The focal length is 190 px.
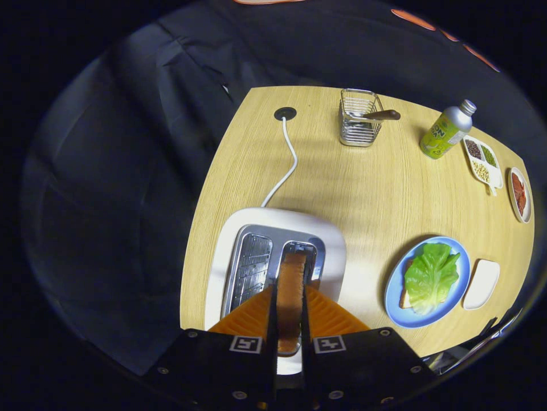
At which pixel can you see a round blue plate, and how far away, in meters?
(394, 285), 0.244 meters

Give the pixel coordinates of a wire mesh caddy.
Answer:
(359, 120)

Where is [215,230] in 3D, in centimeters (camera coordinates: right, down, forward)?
(-12.1, 5.9, 37.3)

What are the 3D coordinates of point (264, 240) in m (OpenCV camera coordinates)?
(-0.009, 0.037, 0.172)

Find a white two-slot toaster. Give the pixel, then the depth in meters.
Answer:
(334, 240), 0.153 meters

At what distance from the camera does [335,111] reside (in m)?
0.386

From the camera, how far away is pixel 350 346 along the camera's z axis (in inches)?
2.05

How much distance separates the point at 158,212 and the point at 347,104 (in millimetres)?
678

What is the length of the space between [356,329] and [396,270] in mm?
242

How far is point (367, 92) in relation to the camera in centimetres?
26.8

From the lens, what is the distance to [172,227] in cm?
63.9

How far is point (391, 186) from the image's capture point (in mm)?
308

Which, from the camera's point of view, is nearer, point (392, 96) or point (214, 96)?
point (392, 96)

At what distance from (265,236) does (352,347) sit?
132mm

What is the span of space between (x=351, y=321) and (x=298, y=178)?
0.312m

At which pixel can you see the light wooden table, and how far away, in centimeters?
(376,189), 31.5 centimeters

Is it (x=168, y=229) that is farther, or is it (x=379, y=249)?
(x=168, y=229)

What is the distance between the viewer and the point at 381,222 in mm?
296

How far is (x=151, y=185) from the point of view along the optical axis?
549 mm

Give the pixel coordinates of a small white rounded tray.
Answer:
[482,283]

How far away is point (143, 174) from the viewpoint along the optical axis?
1.666ft

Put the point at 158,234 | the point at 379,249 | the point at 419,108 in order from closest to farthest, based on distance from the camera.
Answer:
the point at 379,249, the point at 419,108, the point at 158,234
